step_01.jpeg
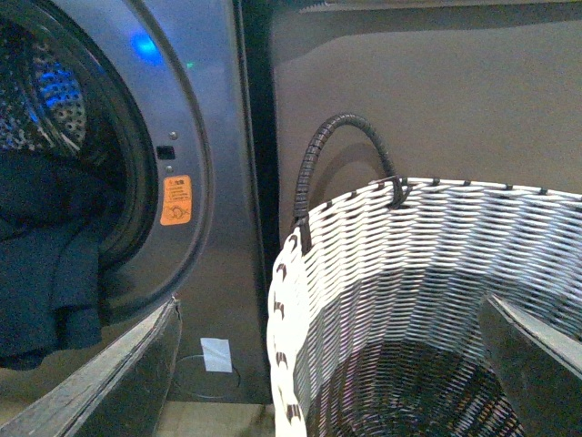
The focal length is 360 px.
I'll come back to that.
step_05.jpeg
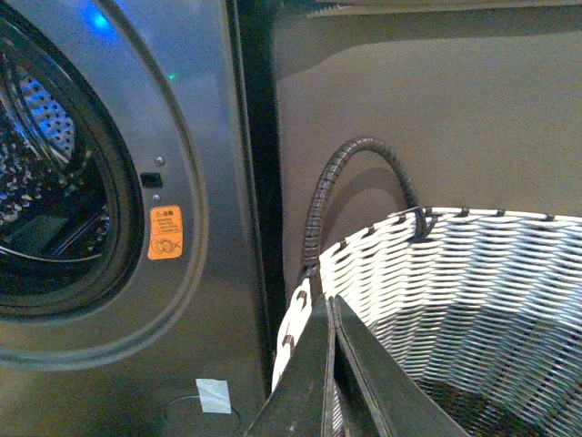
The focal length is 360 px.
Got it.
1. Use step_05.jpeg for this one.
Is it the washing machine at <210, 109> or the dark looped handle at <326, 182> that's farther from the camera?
washing machine
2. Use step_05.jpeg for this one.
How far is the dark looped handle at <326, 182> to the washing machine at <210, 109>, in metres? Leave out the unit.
0.119
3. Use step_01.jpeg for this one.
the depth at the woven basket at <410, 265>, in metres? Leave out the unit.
0.367
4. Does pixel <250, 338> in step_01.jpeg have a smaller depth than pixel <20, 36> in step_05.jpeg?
nope
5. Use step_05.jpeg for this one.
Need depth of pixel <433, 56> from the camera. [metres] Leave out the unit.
0.282
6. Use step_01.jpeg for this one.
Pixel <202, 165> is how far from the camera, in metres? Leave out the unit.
0.325
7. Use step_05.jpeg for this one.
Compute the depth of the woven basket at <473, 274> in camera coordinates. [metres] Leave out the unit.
0.369
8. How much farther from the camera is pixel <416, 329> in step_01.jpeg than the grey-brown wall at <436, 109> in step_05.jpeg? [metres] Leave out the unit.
0.122
